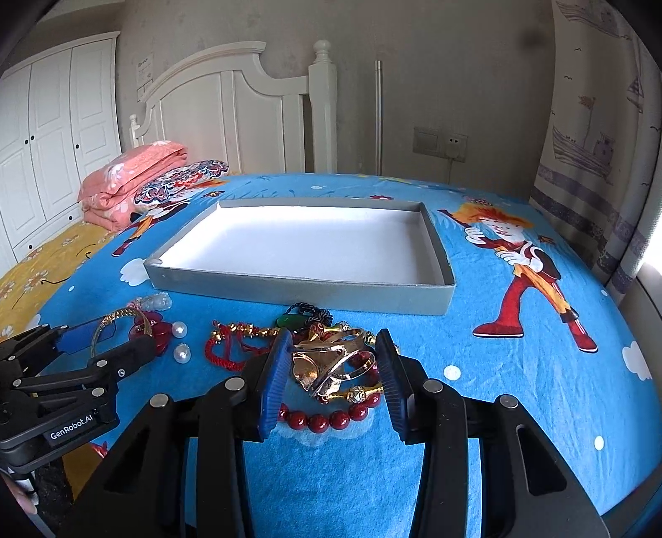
The scene depth at pixel (124, 354) is 11.0 cm.
Going straight from pixel (206, 124) to pixel (381, 456) covers 130.6 cm.
Out of pixel (381, 456) and pixel (224, 140), closest to the camera is pixel (381, 456).
In terms of distance to the camera, between pixel (465, 418) and pixel (203, 172) the larger belongs to pixel (203, 172).
From the viewpoint, pixel (206, 124) is farther than pixel (314, 239) by approximately 67.3 cm.
The Euclidean distance from pixel (465, 418) to pixel (314, 239) measures 25.9 cm.
